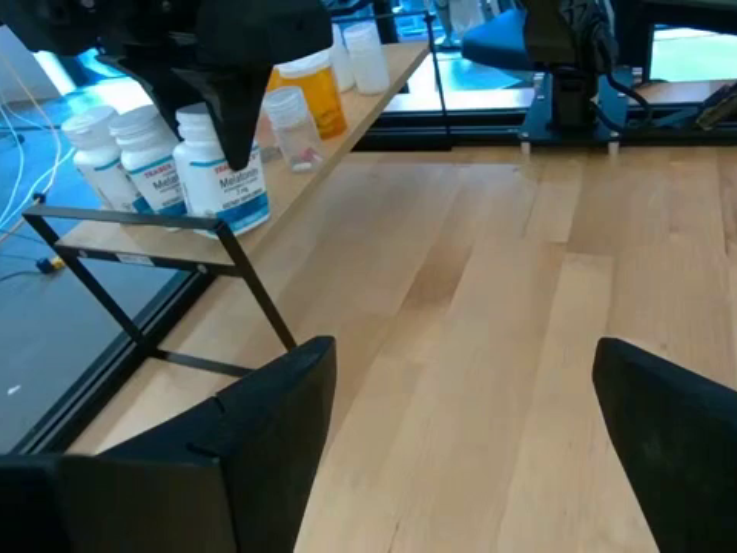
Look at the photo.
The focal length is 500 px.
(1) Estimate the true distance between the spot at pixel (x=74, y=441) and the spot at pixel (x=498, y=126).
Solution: The estimated distance from the spot at pixel (x=498, y=126) to the spot at pixel (x=74, y=441) is 59.9 centimeters.
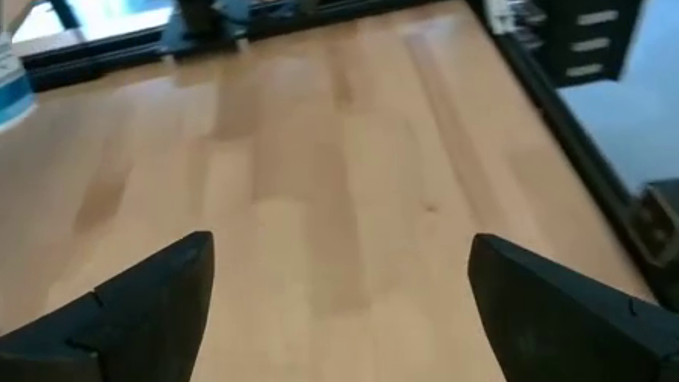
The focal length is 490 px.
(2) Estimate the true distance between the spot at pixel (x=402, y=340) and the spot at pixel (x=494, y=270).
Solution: The estimated distance from the spot at pixel (x=494, y=270) to the spot at pixel (x=402, y=340) is 27.1 centimeters.
